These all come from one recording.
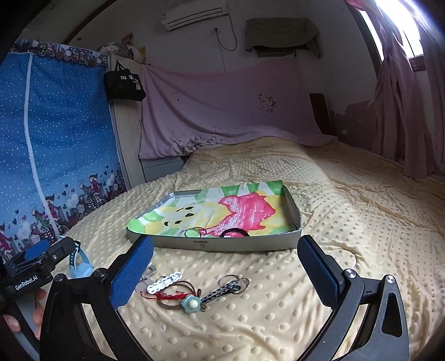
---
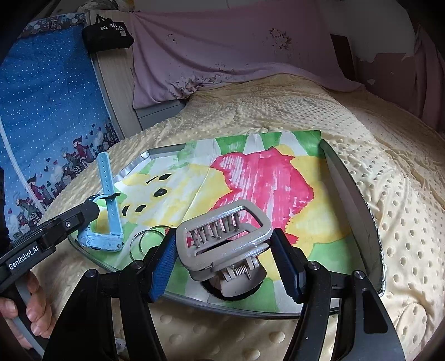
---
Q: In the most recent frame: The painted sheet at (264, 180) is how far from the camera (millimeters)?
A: It's 225 mm away.
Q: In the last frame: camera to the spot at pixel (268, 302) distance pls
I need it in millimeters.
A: That's 101 mm.
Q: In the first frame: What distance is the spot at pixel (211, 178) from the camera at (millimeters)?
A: That's 690 mm.
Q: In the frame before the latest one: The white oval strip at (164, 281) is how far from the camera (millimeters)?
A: That's 206 mm.
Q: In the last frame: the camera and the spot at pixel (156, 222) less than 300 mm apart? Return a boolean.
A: true
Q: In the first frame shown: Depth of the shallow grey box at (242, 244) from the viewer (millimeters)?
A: Roughly 255 mm from the viewpoint.
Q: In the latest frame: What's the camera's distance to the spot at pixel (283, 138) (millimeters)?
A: Its depth is about 253 mm.
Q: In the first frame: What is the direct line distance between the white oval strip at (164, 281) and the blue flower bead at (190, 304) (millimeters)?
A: Around 65 mm, point to point.
